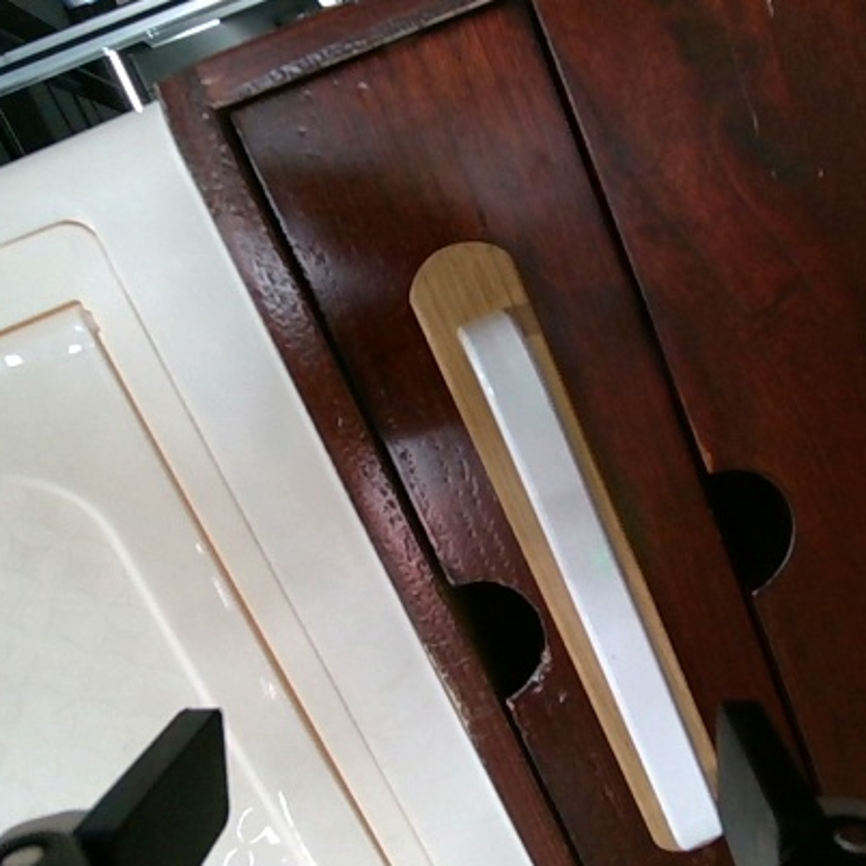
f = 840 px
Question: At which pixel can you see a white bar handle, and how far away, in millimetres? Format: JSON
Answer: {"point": [587, 550], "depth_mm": 210}

